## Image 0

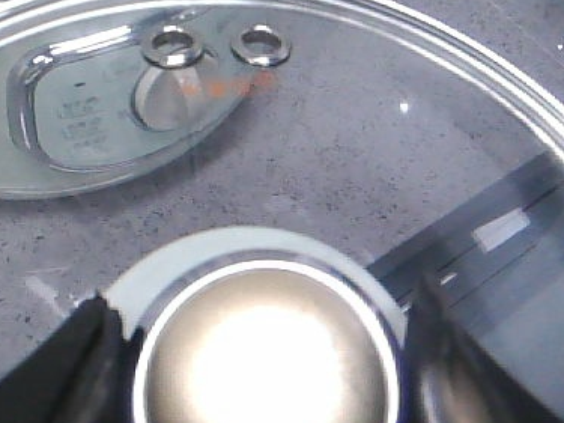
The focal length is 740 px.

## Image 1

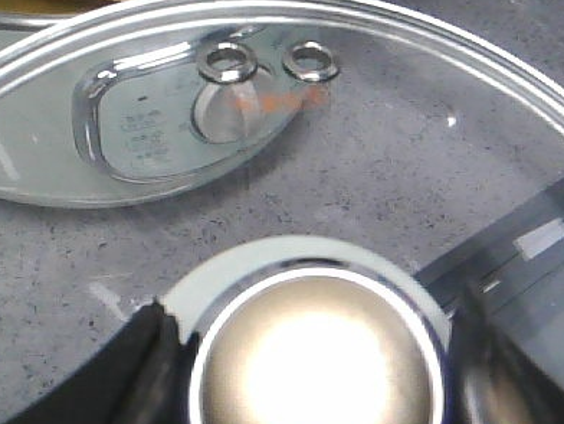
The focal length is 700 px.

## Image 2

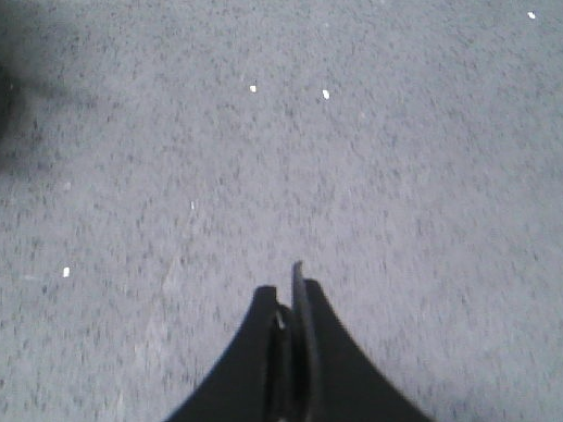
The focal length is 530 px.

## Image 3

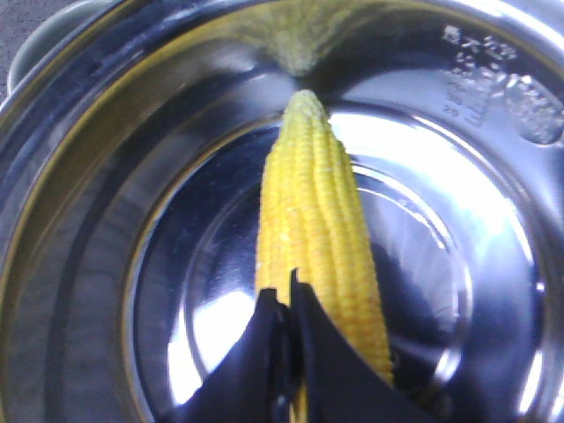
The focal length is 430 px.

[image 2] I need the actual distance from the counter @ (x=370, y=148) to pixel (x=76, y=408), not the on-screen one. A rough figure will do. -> Around 24 cm.
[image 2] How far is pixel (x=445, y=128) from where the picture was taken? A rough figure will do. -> 38 cm or so.
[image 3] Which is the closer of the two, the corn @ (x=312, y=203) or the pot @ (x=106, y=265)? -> Should be the corn.
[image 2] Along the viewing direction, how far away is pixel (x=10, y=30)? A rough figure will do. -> Pixel (x=10, y=30) sits about 39 cm away.
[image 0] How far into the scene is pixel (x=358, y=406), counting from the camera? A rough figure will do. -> The depth is 11 cm.
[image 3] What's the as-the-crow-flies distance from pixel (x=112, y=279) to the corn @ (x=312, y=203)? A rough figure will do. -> That's roughly 11 cm.
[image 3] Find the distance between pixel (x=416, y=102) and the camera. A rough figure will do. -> Somewhere near 20 cm.
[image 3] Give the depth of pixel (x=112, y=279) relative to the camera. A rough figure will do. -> Close to 20 cm.
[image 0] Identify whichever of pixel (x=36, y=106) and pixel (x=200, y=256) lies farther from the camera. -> The farther one is pixel (x=36, y=106).
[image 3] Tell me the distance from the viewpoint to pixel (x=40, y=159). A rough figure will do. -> Estimated at 17 cm.
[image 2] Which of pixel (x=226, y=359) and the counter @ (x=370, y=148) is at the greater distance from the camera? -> The counter @ (x=370, y=148).
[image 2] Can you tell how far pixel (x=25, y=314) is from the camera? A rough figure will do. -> The depth is 30 cm.
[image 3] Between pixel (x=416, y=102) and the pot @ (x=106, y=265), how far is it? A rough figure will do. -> The distance is about 16 cm.
